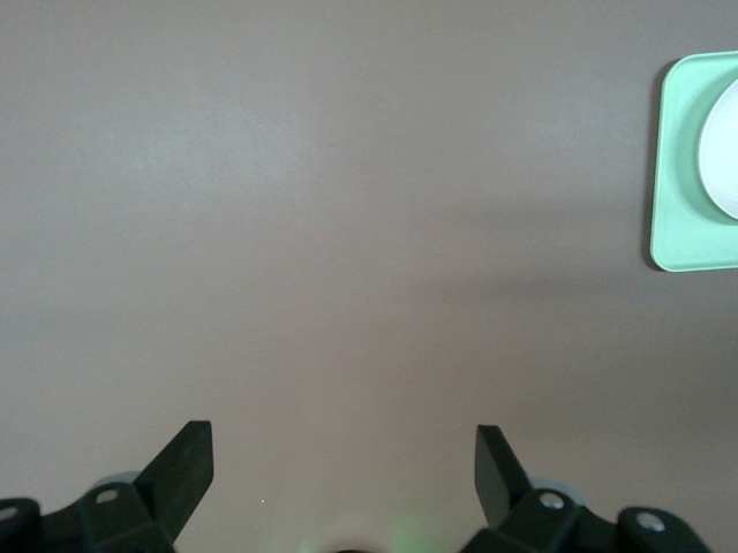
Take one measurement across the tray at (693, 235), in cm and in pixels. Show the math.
Physical size ≈ 26.5 cm
Opposite edges: (694, 55), (694, 270)
Size in the image = 270 - 55 = 215 px
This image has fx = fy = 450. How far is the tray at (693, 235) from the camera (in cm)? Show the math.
Distance from the camera = focal length * physical size / size in the image = 450 * 26.5 / 215 = 55.5 cm
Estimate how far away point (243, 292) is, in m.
0.603
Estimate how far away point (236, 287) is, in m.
0.602
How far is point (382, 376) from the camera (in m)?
0.629
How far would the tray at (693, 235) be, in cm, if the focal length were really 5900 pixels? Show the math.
Distance from the camera = focal length * physical size / size in the image = 5900 * 26.5 / 215 = 727.2 cm
